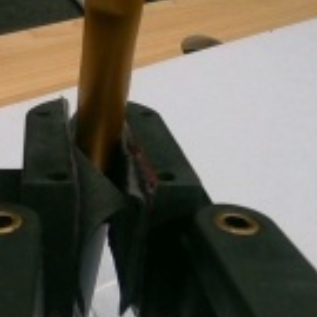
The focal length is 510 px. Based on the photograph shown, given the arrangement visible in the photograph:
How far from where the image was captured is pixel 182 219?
0.084m

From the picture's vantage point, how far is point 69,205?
0.263 ft

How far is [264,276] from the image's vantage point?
6.9 centimetres

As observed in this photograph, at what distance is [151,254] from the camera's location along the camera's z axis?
0.085 metres

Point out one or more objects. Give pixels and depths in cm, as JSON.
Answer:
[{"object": "makeup brush", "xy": [109, 74], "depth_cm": 9.2}]

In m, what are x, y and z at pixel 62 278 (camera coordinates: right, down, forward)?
(-0.015, 0.019, 0.082)

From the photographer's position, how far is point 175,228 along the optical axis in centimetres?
8.5

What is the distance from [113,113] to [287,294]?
46 millimetres

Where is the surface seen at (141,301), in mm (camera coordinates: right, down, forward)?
(-3, 24, 88)

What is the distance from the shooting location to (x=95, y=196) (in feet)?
0.296

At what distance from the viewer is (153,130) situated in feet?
0.333

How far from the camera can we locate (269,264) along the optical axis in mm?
71
